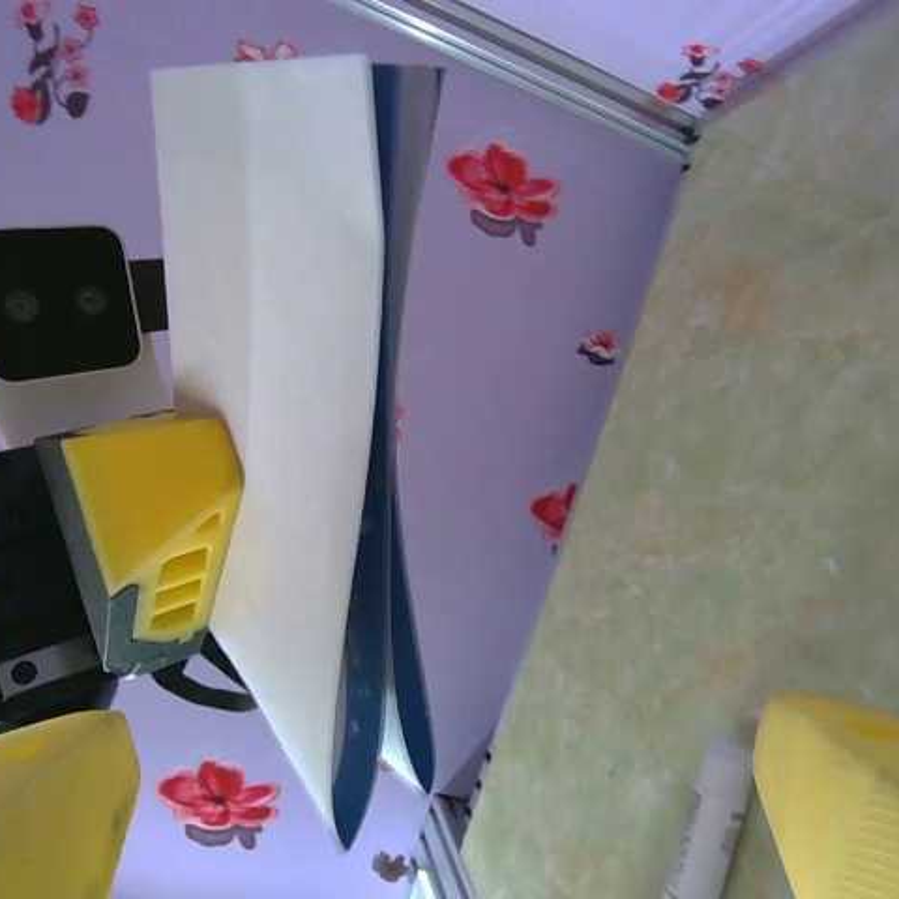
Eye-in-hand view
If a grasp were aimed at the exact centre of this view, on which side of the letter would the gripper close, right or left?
right
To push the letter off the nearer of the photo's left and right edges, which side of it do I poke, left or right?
right
